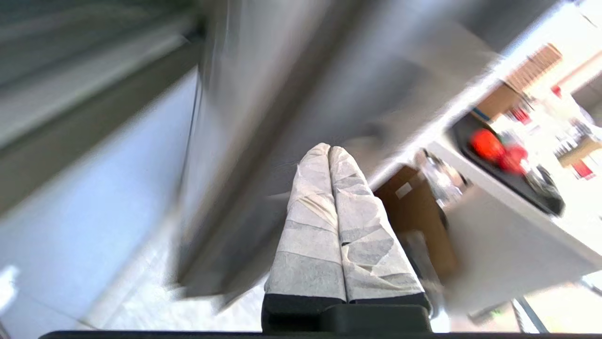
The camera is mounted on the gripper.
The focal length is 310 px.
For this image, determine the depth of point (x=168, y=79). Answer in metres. 0.58
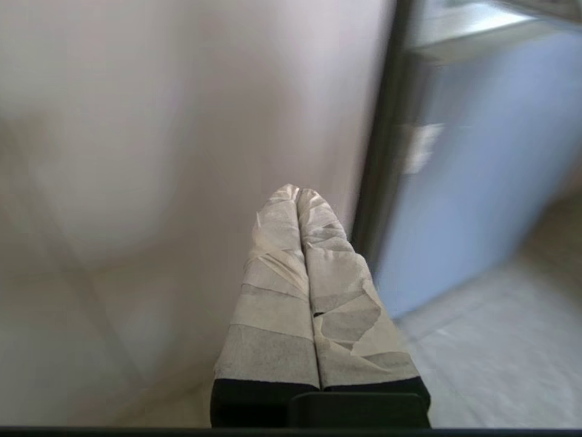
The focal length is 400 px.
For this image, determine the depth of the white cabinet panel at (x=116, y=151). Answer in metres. 0.49
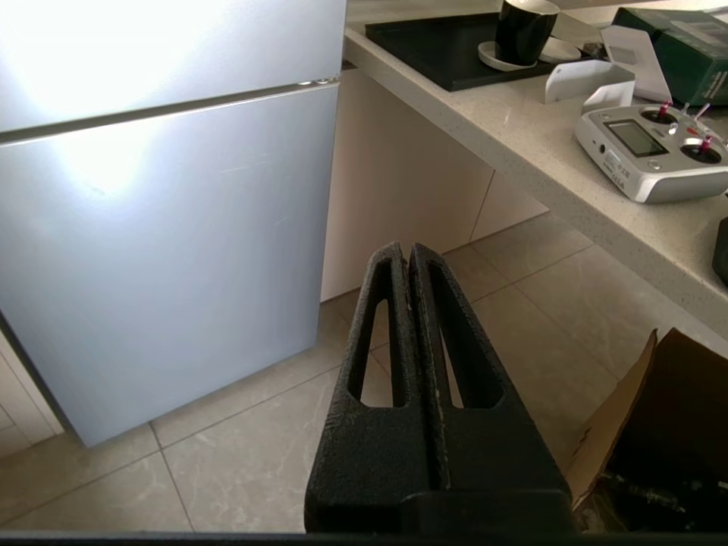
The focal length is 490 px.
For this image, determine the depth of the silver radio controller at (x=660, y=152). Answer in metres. 0.60
